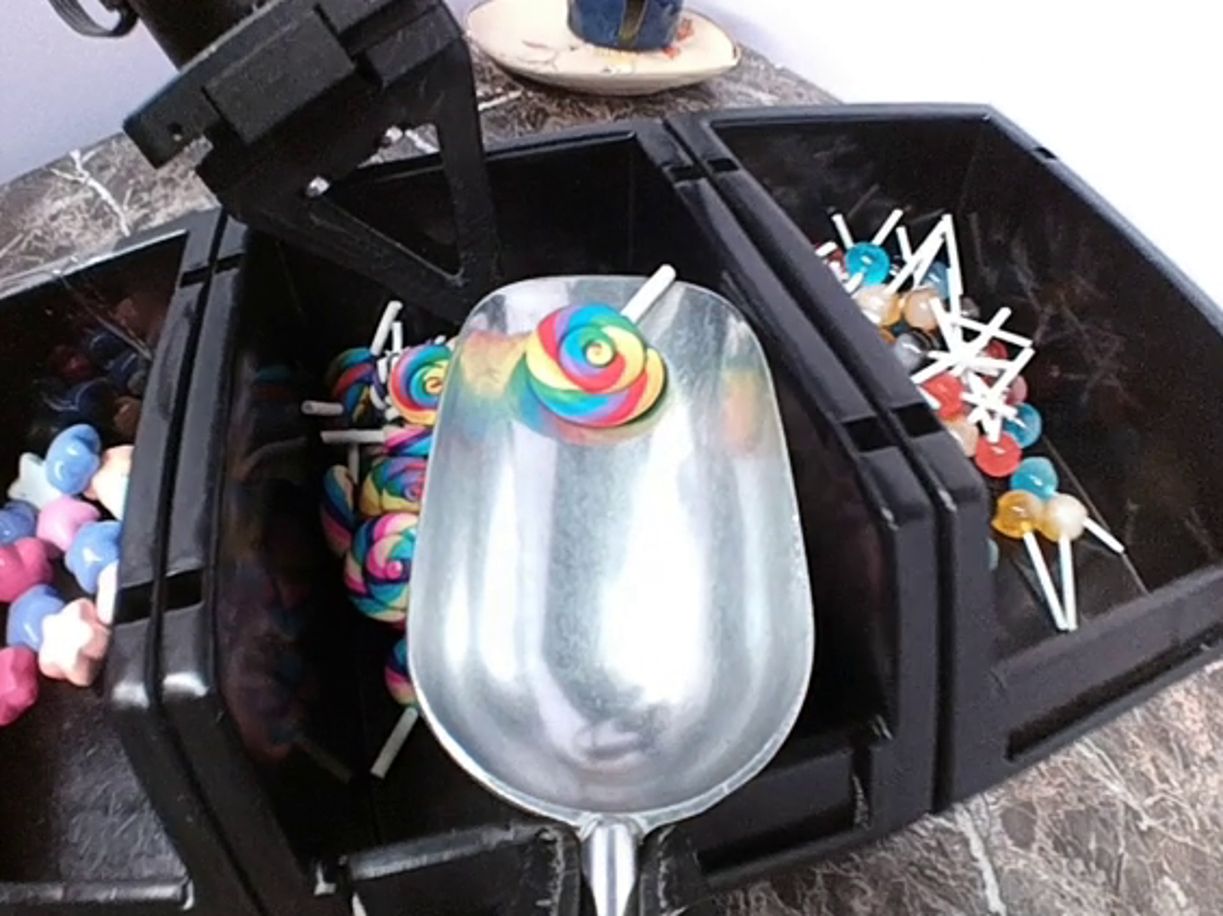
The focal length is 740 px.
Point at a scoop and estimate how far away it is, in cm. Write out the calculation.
Pixel: (613, 600)
Opposite edges: (410, 638), (812, 638)
Apparent size = 812 - 410 = 402 px
Real size ≈ 5.6 cm
Distance = focal length · real size / apparent size = 740 · 5.6 / 402 = 10.3 cm
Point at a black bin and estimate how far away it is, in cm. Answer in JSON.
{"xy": [1167, 410], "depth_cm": 16.6}
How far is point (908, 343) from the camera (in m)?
0.215
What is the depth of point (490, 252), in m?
0.187
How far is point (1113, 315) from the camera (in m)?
0.179
